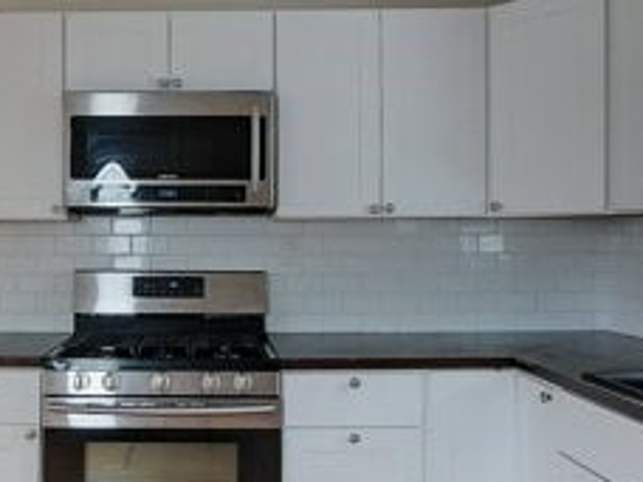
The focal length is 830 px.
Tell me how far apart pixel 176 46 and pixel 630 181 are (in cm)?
162

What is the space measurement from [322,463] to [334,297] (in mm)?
806

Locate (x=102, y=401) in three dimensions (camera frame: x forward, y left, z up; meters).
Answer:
(2.59, 0.71, -0.52)

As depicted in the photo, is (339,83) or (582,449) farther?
(339,83)

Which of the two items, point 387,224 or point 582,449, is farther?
point 387,224

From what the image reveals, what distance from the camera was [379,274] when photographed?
3416mm

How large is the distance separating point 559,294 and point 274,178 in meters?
1.29

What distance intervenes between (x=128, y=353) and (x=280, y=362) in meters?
0.52

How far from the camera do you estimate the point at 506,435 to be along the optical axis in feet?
9.40

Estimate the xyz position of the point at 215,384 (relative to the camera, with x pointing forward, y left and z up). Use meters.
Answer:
(2.65, 0.35, -0.47)

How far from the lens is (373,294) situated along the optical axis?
341cm

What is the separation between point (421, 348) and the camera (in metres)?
3.01

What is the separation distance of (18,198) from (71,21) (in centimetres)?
69

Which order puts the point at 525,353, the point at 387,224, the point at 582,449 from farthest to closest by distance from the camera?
the point at 387,224 > the point at 525,353 > the point at 582,449

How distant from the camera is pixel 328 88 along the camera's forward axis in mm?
3156

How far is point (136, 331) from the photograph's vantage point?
3.17 m

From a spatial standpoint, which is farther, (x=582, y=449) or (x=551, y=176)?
(x=551, y=176)

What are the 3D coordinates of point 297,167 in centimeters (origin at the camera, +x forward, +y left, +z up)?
(313, 10, 28)

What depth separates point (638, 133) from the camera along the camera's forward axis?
8.91ft

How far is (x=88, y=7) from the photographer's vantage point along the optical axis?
3.25 meters

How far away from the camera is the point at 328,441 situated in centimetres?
277

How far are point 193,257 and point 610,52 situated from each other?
1648 millimetres

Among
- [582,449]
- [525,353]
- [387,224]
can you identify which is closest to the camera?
[582,449]
